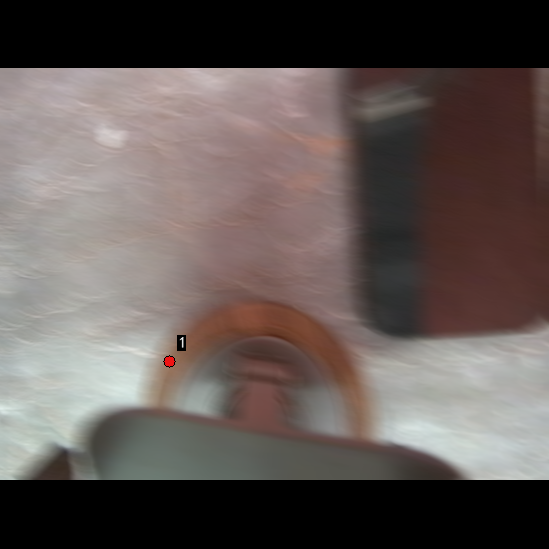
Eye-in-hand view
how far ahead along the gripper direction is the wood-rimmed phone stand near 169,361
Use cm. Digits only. 6.0
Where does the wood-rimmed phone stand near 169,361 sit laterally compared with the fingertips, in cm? 2.1 to the left
